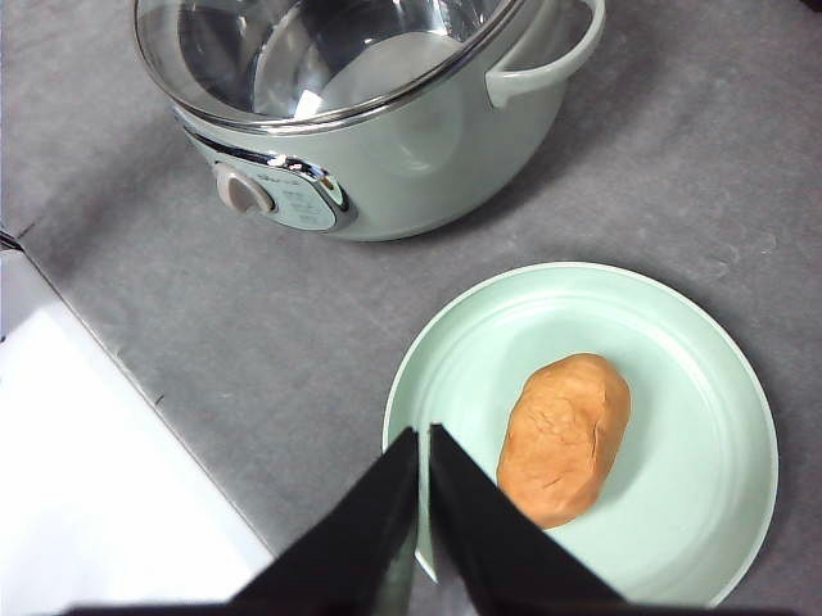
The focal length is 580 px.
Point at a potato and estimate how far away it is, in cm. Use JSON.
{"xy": [564, 438], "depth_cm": 27.6}
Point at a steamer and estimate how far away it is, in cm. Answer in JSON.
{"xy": [374, 116], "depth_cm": 27.5}
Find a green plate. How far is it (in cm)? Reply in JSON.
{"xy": [687, 372], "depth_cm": 32.0}
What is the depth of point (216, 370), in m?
0.401
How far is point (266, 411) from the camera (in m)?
0.382
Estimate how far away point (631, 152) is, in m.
0.381
